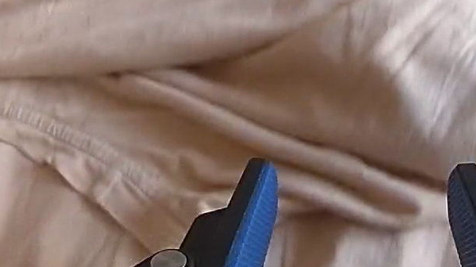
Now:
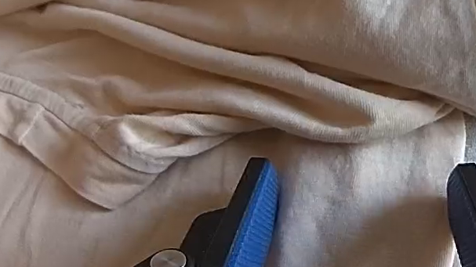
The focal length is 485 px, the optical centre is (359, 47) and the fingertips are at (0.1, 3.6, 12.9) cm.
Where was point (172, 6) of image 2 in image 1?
[244, 93]
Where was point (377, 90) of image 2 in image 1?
[424, 185]
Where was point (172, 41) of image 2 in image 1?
[245, 128]
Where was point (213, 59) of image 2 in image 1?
[283, 148]
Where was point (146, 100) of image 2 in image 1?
[219, 177]
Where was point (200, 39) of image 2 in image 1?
[271, 128]
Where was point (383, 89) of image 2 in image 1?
[428, 184]
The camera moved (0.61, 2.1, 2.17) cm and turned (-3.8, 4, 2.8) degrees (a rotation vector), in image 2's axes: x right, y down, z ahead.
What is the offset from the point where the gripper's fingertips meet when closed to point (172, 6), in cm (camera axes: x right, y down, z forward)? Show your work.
Same point in image 1: (244, 93)
Lens distortion: noticeable, but triangulation still works here
With the camera's turn undone = (244, 93) rotated by (3.8, -4, -2.8) degrees = (210, 68)
Shift in y = 68 − 6 = 62 px
Pixels from centre = 68 − 47 = 21 px
Depth = (focal length × move down − pixels from centre × move ahead) / shift = (485 × 2.1 − 21 × 2.17) / 62 = (1018.5 − 45.57) / 62 = 972.93 / 62 = 15.7 cm
Right of the camera ≈ -6.4 cm
Down from the camera ≈ -1.4 cm
Offset = (right, down, depth) − fingertips = (-6.4, -1.4, 15.7) − (0.1, 3.6, 12.9) = (-6.5, -5.0, 2.8) cm
Is that point where the fingertips would close? no
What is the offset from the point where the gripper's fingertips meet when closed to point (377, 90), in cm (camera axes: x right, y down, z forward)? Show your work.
Same point in image 1: (424, 185)
Lens distortion: too large to triangulate
Depth ≈ 13.4 cm
Right of the camera = (x − centre x) × depth / focal length = (377 − 359) × 13.4 / 485 = 0.5 cm
Down from the camera = (y − centre y) × depth / focal length = (90 − 47) × 13.4 / 485 = 1.2 cm
Offset = (right, down, depth) − fingertips = (0.5, 1.2, 13.4) − (0.1, 3.6, 12.9) = (0.4, -2.4, 0.5) cm
Is that point where the fingertips would close? no
